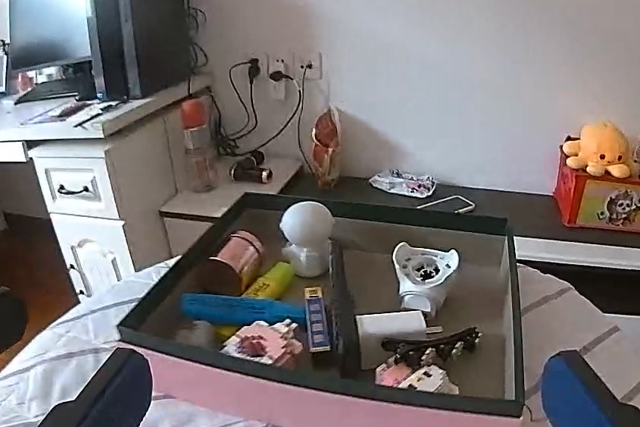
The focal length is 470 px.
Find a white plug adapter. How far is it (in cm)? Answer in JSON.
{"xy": [425, 271], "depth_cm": 39.8}
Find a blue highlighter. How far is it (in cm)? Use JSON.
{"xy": [239, 309], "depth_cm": 36.5}
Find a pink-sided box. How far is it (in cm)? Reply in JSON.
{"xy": [338, 404], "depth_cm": 26.9}
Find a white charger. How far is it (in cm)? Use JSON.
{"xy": [394, 328], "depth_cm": 32.5}
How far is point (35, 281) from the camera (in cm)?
163.3
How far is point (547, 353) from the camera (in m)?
0.342
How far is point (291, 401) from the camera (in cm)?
28.0
